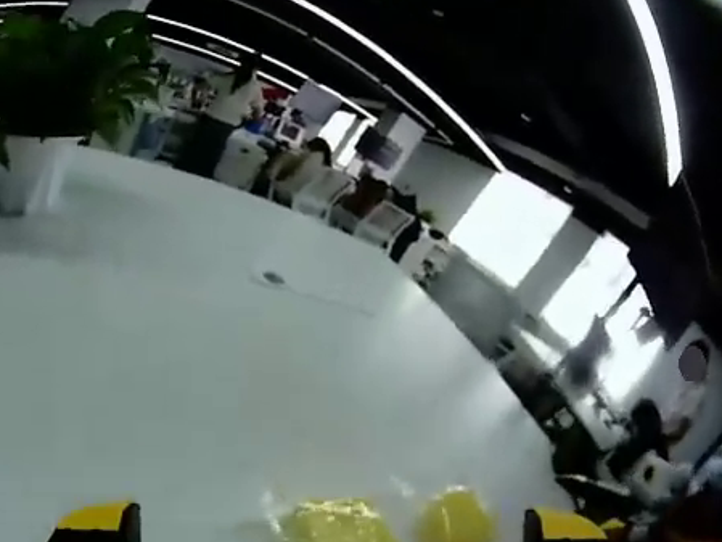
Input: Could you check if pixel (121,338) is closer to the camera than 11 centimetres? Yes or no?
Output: no
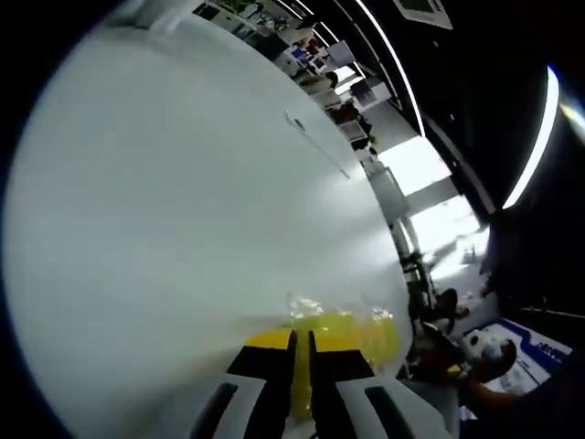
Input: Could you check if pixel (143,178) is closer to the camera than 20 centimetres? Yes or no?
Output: yes
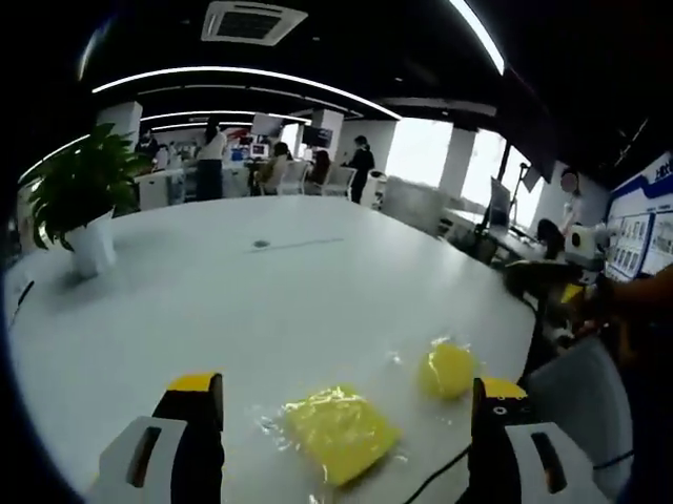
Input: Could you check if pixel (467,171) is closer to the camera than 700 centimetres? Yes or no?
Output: yes
